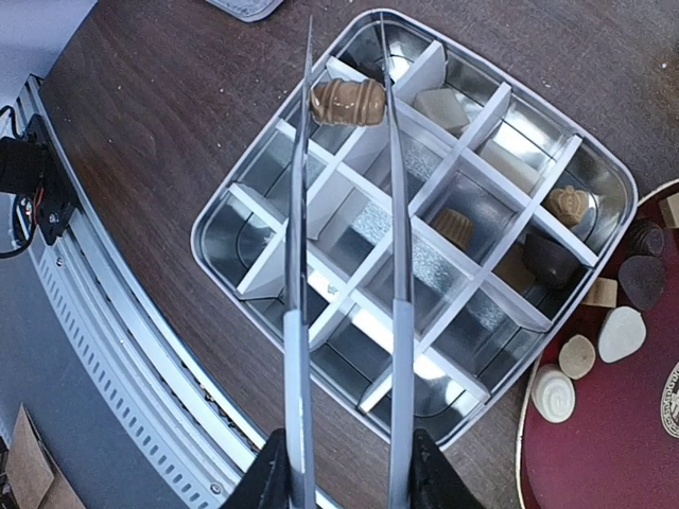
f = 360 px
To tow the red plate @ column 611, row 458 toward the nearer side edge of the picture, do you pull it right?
Yes.

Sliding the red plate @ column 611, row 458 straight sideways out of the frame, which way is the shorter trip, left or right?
Right.

